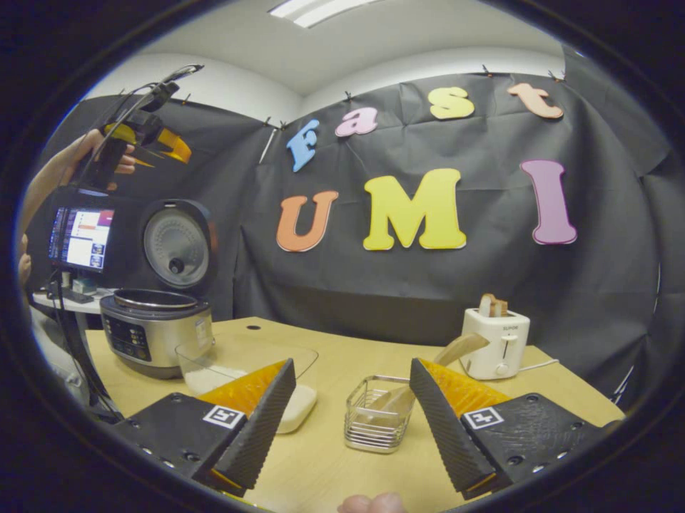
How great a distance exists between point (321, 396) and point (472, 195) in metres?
0.728

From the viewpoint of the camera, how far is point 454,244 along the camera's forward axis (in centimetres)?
64.3

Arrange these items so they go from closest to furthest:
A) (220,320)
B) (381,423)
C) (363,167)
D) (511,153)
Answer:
1. (381,423)
2. (511,153)
3. (363,167)
4. (220,320)

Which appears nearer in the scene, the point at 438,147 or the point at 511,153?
the point at 511,153

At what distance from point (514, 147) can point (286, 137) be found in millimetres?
1359

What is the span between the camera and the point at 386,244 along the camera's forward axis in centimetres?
78.6

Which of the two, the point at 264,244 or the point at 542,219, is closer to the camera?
the point at 542,219

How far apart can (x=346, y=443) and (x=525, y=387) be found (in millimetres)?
379

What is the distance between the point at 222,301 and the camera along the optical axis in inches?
46.84

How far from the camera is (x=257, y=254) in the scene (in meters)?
1.177

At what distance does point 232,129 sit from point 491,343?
1.658 m

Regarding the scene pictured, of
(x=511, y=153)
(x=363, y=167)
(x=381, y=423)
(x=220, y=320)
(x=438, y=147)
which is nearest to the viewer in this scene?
(x=381, y=423)

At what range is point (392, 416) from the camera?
0.580 ft

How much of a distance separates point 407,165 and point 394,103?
19.96 inches

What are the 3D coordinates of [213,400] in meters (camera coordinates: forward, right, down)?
(0.074, -0.061, 0.073)

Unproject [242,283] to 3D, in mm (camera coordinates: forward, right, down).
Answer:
(1229, -568, 163)

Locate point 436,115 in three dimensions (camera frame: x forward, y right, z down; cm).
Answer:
(77.2, 38.5, -69.8)

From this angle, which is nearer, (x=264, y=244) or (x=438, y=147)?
(x=438, y=147)

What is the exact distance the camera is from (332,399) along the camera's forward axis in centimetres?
33.1

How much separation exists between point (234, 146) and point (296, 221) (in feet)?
2.556

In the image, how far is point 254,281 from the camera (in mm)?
1178

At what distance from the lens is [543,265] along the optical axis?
18.77 inches

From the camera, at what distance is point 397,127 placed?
87.7 cm
